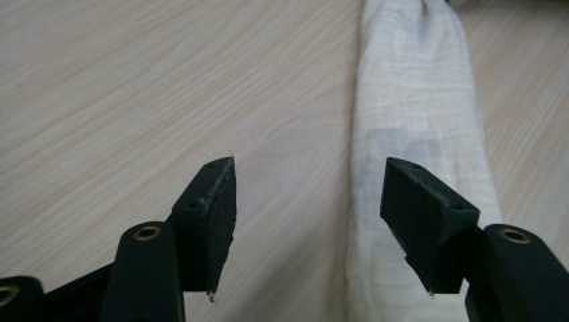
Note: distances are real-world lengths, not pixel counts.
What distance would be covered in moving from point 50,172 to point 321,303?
170 mm

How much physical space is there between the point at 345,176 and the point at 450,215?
9.9 cm

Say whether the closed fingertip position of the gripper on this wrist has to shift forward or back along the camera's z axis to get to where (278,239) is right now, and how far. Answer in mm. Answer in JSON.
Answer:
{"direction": "forward", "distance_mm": 36}

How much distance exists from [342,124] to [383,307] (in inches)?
4.16

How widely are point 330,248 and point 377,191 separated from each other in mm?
43

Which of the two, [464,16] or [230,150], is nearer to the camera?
[230,150]

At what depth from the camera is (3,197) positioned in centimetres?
16.2

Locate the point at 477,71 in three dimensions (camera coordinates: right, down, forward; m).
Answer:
(0.139, -0.065, 0.209)

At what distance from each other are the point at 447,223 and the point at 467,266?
12 mm

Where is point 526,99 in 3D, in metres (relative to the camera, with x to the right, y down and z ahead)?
(0.163, -0.041, 0.194)

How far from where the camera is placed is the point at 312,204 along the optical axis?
0.159 metres

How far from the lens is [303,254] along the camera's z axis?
0.146 meters

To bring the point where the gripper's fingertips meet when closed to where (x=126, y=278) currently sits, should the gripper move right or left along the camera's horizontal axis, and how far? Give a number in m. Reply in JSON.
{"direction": "left", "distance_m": 0.039}

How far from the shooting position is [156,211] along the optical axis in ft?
0.518

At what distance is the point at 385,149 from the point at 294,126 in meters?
0.058

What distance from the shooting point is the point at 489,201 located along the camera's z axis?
15.8cm

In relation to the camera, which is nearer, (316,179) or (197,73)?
(316,179)

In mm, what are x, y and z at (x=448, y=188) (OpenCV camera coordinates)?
(44, 7, 78)

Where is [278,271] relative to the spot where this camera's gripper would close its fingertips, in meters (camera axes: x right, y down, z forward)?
(-0.013, 0.046, 0.028)

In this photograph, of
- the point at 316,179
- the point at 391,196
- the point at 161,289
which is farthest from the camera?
the point at 316,179

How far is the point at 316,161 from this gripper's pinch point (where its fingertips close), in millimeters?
60

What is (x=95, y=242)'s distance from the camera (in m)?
0.150

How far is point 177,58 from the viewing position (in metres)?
0.218

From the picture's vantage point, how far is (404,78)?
206 millimetres

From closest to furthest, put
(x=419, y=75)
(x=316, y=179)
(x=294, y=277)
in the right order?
(x=294, y=277) < (x=316, y=179) < (x=419, y=75)

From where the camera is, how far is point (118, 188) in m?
0.165
